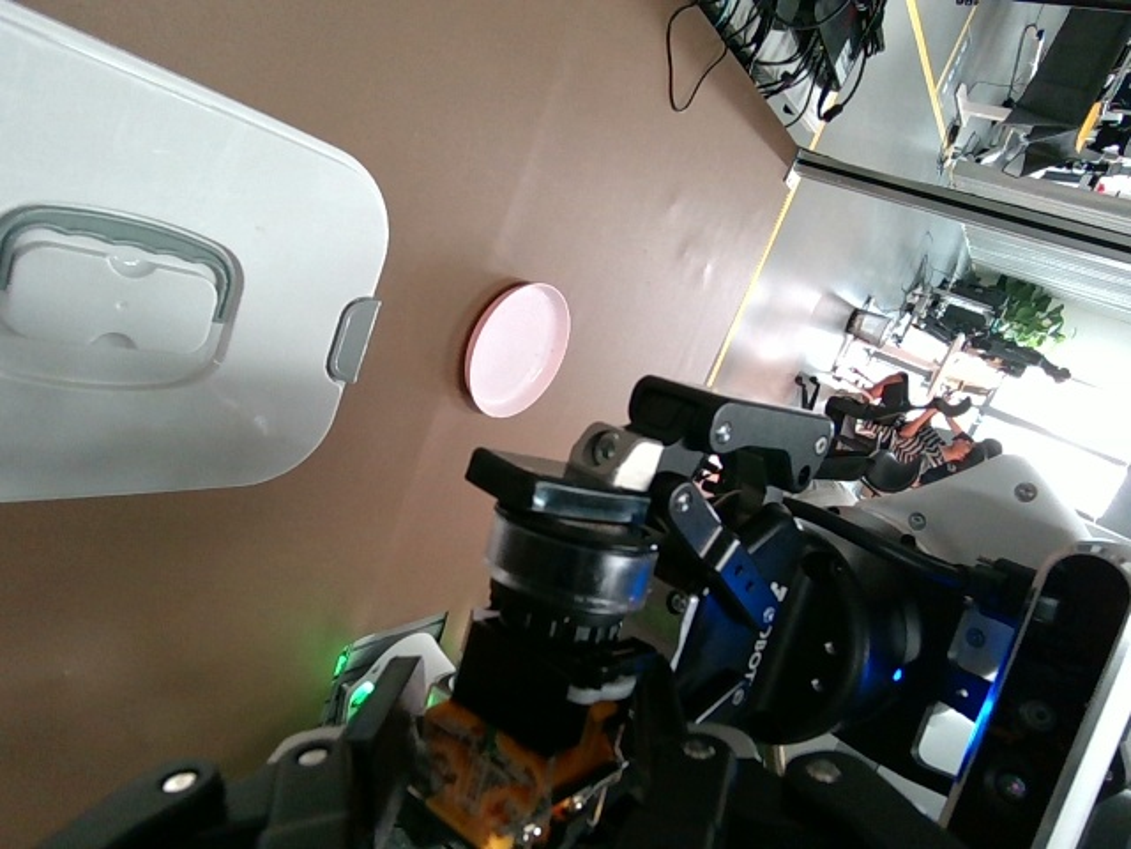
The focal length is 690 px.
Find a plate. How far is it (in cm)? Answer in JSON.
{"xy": [520, 336], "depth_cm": 90.2}
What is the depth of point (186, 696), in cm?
72.8
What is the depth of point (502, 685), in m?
0.153
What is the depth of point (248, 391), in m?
0.453
